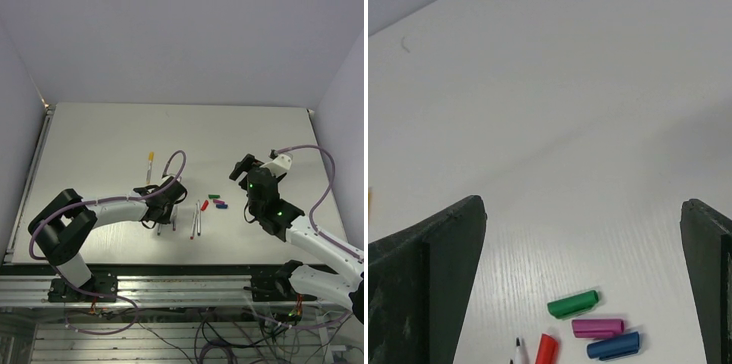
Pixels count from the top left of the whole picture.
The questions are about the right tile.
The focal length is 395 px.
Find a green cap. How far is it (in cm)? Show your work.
Position in the image: (574, 303)
Opposite edges: (549, 312), (599, 297)
Size in pixels = √((599 − 549)² + (312 − 297)²) = 52 px
Real size ≈ 4.3 cm
Distance from the camera = focal length × real size ÷ size in pixels = 395 × 4.3 ÷ 52 = 32.7 cm
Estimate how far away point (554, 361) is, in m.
0.31
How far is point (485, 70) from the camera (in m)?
0.47
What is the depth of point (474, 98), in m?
0.46
